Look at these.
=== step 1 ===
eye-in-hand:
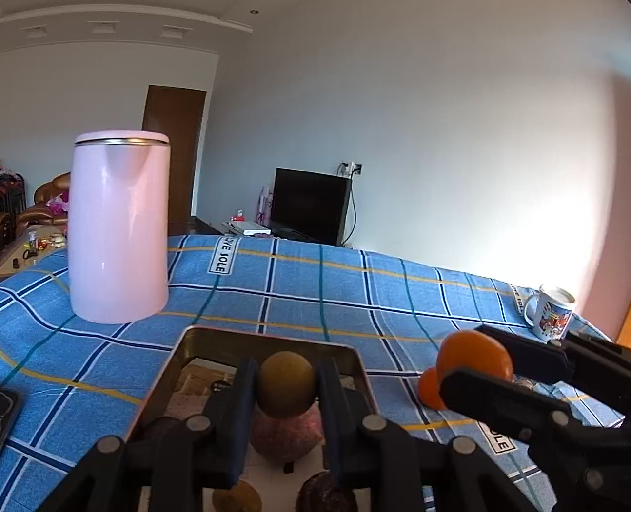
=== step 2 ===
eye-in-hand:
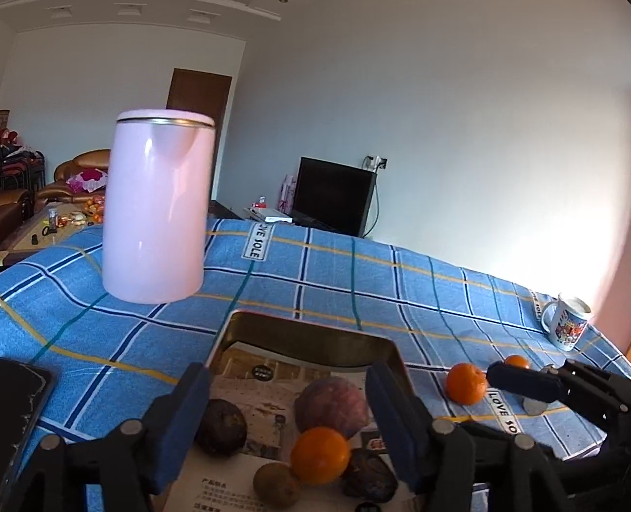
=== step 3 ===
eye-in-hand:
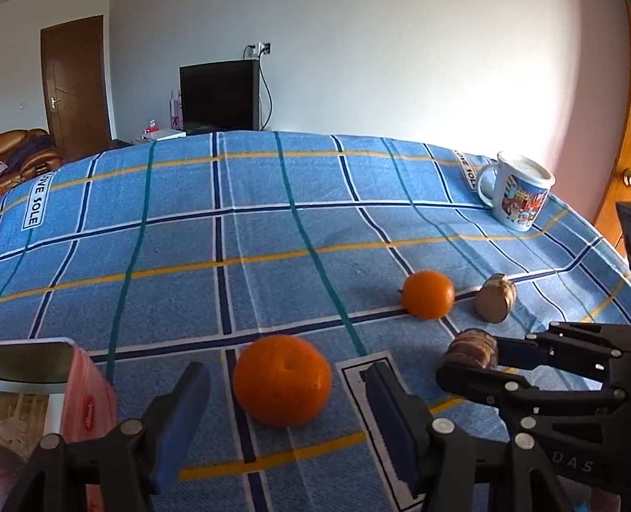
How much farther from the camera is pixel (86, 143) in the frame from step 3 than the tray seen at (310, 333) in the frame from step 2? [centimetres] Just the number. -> 272
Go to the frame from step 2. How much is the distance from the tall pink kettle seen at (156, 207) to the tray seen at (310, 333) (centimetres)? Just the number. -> 20
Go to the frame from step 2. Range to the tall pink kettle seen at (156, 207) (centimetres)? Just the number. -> 28
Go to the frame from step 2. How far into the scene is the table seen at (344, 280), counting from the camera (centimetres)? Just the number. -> 46
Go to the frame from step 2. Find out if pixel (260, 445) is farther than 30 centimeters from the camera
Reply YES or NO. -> NO
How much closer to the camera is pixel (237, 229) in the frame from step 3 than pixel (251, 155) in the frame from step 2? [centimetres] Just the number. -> 310
